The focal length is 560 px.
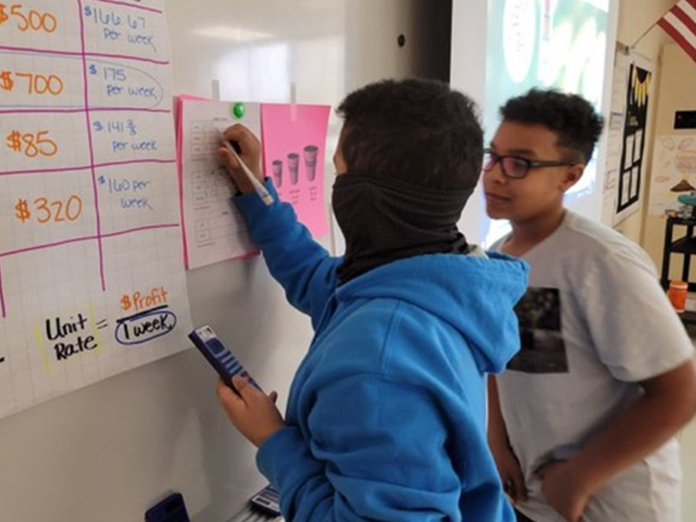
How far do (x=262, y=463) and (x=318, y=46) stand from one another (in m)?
0.70

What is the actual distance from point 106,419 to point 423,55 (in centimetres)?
108

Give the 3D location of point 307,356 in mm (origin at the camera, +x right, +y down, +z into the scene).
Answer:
(-47, 110, 651)

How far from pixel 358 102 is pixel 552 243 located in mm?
505

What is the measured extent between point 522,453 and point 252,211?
2.22 ft

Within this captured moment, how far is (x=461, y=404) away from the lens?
0.55m

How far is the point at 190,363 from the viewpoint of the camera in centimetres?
79

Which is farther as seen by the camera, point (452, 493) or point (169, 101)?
point (169, 101)

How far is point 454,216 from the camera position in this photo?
2.17 ft

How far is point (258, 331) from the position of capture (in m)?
0.94

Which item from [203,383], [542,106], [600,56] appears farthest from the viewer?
[600,56]

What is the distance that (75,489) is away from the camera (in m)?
0.64

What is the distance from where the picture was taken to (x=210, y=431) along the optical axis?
2.77 ft

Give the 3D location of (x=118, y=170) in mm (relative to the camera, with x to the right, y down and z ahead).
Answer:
(-272, -107, 641)

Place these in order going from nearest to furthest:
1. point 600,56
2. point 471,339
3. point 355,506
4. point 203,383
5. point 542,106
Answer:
point 355,506 < point 471,339 < point 203,383 < point 542,106 < point 600,56

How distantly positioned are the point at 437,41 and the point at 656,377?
0.89 meters

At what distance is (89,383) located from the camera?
637 mm

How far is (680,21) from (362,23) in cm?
58

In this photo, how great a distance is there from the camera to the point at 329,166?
3.46ft

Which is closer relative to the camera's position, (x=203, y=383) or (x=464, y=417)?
(x=464, y=417)

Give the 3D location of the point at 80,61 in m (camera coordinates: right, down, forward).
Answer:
(-0.29, -0.22, 0.59)

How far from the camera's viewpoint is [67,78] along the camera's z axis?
0.57 meters

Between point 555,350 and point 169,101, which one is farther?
point 555,350
